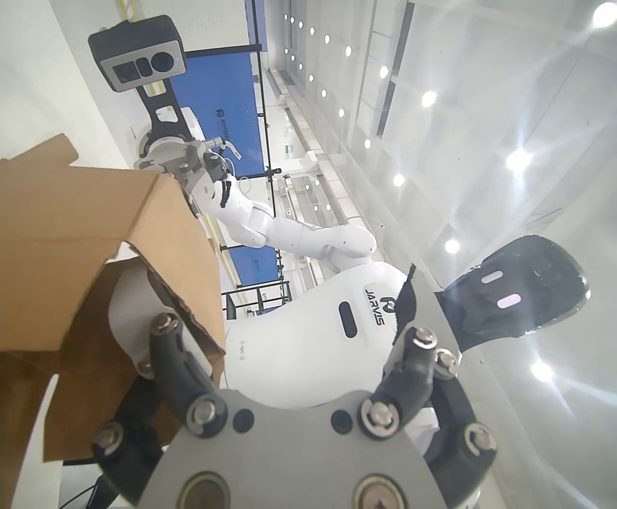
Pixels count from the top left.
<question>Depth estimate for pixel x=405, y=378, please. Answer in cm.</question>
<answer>6.7 cm</answer>
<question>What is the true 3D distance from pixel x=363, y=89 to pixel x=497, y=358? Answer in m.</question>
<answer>5.729 m</answer>
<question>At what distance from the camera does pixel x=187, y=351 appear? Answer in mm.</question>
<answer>77 mm</answer>
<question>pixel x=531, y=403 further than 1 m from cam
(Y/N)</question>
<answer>Y</answer>
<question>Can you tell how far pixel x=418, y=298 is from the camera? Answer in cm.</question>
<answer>9.7 cm</answer>
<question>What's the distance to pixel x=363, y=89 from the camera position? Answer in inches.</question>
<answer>196.5 in</answer>
